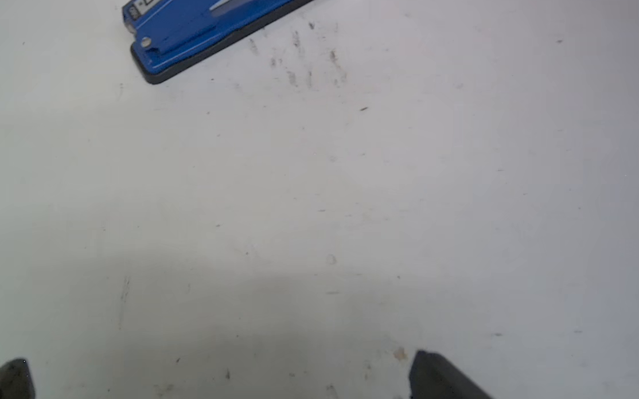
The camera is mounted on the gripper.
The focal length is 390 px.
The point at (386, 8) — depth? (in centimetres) around 23.2 centimetres
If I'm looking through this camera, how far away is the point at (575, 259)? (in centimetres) around 17.1 centimetres
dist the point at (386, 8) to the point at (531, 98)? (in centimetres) around 8.7 centimetres
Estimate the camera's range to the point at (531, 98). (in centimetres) around 20.4 centimetres
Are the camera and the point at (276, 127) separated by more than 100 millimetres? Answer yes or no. yes
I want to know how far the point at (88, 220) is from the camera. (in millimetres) around 168 millimetres
